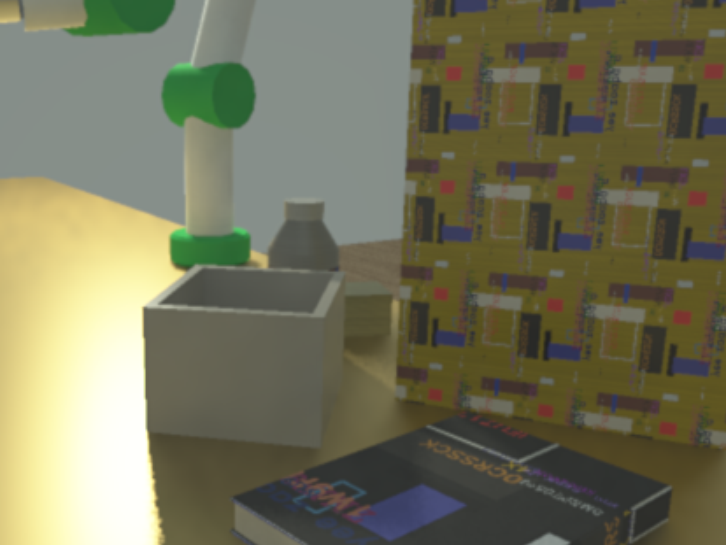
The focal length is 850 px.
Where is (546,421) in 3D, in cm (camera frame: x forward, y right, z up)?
(55.0, 11.2, -9.3)

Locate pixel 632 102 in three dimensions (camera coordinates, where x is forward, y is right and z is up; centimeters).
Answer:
(50.1, 14.6, 9.4)

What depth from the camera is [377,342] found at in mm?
702

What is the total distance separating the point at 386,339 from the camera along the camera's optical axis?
2.339 feet

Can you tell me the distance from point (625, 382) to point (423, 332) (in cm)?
12.1

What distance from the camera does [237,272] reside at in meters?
0.592

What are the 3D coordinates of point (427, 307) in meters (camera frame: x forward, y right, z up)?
(0.556, 0.040, -0.023)

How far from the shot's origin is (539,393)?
548mm

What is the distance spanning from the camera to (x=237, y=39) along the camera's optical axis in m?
0.942

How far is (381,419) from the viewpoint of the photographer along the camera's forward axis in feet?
1.777

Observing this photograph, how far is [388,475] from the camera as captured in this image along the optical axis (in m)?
0.425

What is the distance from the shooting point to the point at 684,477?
48.7 cm

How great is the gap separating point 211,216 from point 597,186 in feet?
1.763

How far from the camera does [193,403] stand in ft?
1.623
